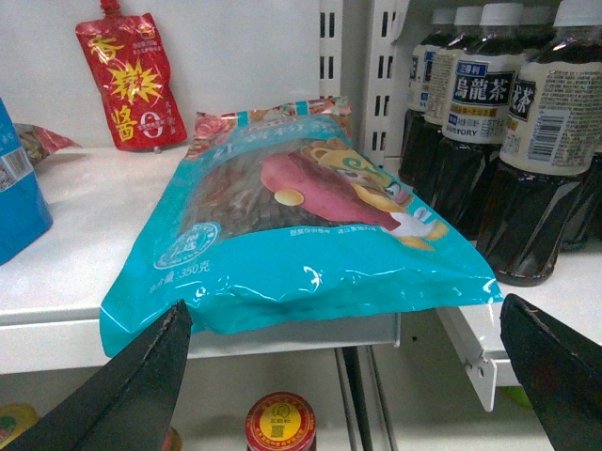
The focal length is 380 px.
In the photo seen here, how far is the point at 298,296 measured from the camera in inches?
7.43

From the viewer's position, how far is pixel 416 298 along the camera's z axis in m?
0.192

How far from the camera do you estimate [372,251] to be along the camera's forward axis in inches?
7.98

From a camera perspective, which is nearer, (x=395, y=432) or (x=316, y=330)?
(x=316, y=330)

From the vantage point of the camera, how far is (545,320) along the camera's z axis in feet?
0.281

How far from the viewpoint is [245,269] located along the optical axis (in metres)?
0.197

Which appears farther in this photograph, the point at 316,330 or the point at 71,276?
the point at 71,276

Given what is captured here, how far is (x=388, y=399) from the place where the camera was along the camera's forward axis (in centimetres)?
50.5

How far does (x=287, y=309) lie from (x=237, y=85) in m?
0.379

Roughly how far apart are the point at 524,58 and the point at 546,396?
0.310 meters

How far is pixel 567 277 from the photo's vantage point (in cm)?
32.6

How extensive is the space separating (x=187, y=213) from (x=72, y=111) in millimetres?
335

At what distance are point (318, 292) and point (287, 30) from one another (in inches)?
15.52

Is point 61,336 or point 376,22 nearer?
point 61,336

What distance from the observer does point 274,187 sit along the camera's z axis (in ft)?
0.847

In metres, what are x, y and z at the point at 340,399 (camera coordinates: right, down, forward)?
(0.043, 0.226, 0.514)

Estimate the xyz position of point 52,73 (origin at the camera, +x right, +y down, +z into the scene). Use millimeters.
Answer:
(-315, -198, 462)
